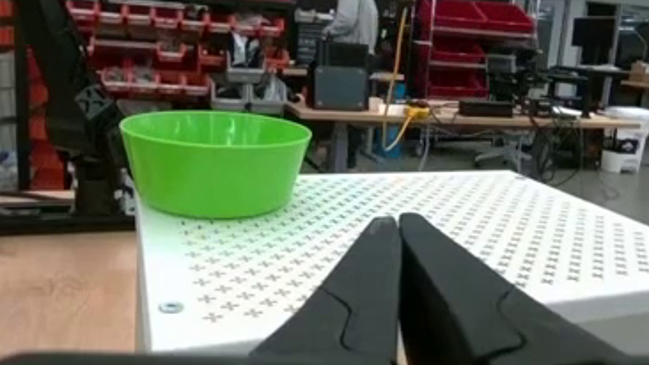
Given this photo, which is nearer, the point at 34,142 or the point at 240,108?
the point at 240,108

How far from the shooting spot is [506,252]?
0.317 metres

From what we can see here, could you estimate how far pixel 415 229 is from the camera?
0.097 m

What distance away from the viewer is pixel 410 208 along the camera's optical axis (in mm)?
385

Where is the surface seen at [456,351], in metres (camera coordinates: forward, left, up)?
(0.068, -0.015, -0.019)

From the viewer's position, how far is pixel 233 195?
327 millimetres

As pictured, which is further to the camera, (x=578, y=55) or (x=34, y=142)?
(x=578, y=55)

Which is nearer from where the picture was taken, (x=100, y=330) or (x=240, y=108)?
(x=100, y=330)

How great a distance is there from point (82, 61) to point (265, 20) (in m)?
1.751

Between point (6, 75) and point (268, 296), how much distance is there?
9.242 ft

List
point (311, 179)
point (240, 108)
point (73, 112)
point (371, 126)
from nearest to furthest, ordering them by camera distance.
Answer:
1. point (311, 179)
2. point (73, 112)
3. point (240, 108)
4. point (371, 126)

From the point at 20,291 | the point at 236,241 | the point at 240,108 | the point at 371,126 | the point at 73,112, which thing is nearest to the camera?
the point at 236,241

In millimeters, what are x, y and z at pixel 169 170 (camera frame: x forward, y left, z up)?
(321, 86, 7)

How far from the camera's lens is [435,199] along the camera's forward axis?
1.334 ft

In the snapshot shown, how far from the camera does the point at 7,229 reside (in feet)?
2.305

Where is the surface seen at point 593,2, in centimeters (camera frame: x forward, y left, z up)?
(508.9, -246.6, 165.0)

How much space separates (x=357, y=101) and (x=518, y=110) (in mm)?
873

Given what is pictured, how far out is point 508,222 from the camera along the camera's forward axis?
369mm

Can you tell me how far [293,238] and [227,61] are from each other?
2.034 m

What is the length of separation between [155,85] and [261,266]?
86.72 inches

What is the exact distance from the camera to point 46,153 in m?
2.593

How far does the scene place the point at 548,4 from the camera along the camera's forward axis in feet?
16.582

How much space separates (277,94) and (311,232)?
2004mm
